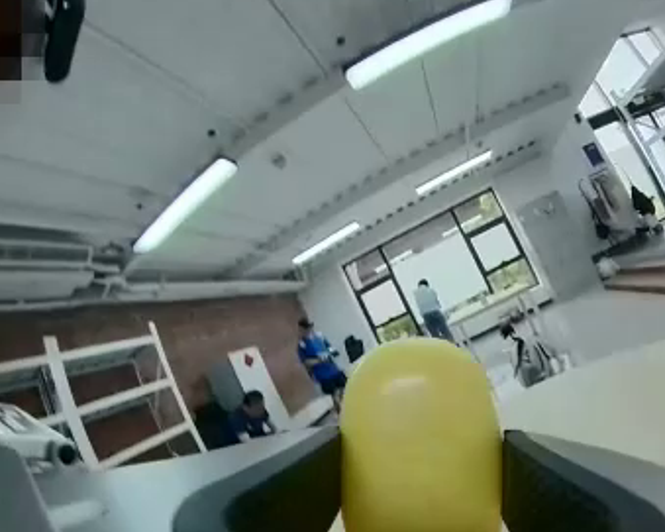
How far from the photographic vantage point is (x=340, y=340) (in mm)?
5539

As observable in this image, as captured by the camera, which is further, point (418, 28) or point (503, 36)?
point (503, 36)

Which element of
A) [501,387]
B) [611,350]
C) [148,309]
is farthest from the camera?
[148,309]

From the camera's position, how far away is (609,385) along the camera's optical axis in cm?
38.1

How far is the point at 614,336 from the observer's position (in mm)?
1944

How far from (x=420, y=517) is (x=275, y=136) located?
8.374 feet

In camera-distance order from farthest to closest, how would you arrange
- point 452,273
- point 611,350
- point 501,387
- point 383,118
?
1. point 452,273
2. point 383,118
3. point 501,387
4. point 611,350

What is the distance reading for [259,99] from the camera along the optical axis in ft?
7.123

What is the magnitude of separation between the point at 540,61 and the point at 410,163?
6.653 feet

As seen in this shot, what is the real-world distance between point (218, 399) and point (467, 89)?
180.26 inches

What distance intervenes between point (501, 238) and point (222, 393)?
15.968 ft

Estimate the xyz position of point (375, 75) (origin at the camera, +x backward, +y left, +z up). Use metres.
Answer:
(-1.798, -0.224, 1.257)

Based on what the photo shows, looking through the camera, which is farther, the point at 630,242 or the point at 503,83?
the point at 630,242

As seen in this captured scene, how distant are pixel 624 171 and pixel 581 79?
2.730m

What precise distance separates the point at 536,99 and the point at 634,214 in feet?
9.957

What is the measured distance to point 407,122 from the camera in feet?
10.021

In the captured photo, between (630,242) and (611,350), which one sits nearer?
(611,350)

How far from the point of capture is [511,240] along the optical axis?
14.873 ft

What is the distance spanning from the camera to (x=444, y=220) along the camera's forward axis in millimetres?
5036

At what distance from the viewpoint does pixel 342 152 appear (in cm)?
323.0

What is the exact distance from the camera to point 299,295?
19.482 feet

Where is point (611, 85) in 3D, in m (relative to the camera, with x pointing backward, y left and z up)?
(-3.935, -5.438, 4.022)

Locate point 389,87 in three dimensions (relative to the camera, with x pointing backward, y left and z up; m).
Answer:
(-2.460, -0.436, 1.613)
